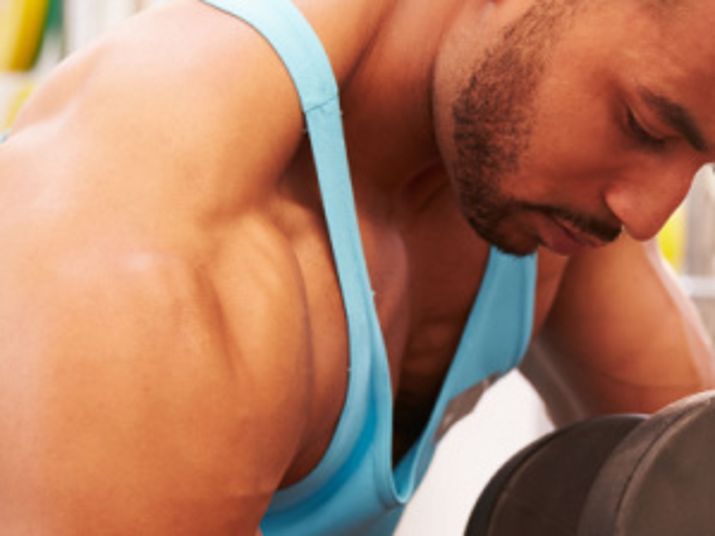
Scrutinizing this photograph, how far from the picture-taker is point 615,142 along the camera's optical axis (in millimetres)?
898

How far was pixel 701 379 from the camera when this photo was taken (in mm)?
1213

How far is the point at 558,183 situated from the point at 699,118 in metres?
0.11

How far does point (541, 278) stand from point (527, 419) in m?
1.38

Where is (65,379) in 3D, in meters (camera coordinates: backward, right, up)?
(-0.73, -0.15, -0.06)

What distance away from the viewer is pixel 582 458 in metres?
1.01

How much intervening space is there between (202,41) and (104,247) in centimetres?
19

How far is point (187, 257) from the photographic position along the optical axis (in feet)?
2.55

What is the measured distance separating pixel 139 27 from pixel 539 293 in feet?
1.44

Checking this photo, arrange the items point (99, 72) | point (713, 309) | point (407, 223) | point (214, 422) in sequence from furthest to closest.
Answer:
point (713, 309)
point (407, 223)
point (99, 72)
point (214, 422)

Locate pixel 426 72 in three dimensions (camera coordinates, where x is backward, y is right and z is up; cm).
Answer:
(-98, 5, 14)

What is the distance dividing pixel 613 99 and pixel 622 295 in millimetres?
369

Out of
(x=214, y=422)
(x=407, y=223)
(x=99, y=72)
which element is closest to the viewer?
(x=214, y=422)

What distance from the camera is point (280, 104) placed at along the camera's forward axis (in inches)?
34.7

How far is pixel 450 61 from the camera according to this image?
37.5 inches

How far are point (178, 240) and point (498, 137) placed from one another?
261mm

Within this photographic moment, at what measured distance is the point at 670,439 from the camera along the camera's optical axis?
732 millimetres

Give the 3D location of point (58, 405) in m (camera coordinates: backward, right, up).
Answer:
(-0.73, -0.16, -0.07)

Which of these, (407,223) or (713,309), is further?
(713,309)

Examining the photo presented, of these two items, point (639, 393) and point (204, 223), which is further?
point (639, 393)

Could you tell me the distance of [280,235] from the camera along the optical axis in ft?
2.82

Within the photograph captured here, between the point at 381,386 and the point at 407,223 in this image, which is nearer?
the point at 381,386

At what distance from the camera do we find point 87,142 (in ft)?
2.70
